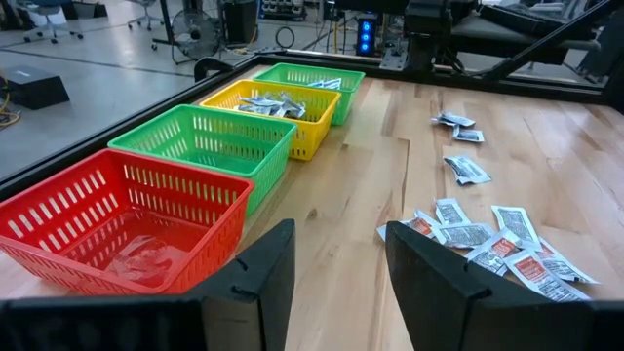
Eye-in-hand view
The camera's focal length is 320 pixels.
fingertip-to-red basket seen at <116, 219> lateral offset (millimeters) ... 202 left
TCP approach distance the red basket seen at <116, 219> (millimeters) ... 173
